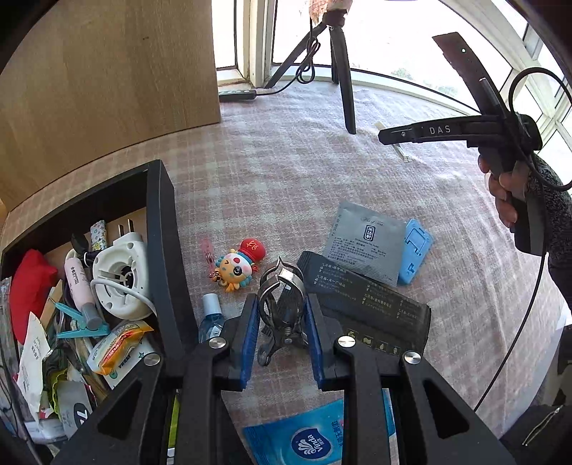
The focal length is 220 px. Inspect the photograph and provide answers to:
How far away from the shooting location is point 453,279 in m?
0.191

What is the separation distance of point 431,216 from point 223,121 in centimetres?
30.3

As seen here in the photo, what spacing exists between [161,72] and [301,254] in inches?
10.82

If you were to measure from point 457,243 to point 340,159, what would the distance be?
185 mm

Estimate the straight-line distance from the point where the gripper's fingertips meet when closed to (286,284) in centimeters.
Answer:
1.2

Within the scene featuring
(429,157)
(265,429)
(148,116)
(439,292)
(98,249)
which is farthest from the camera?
(429,157)

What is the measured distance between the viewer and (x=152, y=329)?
12.0 cm

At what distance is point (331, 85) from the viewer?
0.342 metres

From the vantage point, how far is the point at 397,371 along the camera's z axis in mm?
61

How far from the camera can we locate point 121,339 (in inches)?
4.06

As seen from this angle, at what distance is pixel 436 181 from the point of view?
9.92 inches

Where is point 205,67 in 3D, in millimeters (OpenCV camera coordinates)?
(-94, -214, 193)

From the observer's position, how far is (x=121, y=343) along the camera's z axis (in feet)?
0.334

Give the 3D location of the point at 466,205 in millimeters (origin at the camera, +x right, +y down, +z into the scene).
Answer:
(280, -56, 244)

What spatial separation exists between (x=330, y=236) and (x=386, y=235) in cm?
5.6

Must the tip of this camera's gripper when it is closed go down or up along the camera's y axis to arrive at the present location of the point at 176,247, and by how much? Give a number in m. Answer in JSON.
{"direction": "up", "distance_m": 0.030}

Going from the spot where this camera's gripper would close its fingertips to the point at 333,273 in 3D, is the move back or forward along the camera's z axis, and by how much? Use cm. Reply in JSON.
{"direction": "forward", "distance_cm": 4.4}

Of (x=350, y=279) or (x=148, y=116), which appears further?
(x=148, y=116)

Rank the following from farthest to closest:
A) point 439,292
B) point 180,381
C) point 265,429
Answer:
point 439,292, point 265,429, point 180,381

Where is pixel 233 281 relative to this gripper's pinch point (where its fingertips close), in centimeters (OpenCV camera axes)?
(-3.7, -0.5, 3.2)

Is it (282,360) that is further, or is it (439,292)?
(439,292)

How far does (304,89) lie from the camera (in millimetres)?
323

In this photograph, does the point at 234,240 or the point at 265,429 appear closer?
the point at 265,429

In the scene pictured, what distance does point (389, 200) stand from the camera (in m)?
0.227

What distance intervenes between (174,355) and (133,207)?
16.2cm

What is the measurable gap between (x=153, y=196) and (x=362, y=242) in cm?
18.4

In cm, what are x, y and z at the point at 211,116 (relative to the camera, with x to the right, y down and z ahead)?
(-9.6, -17.1, 25.2)
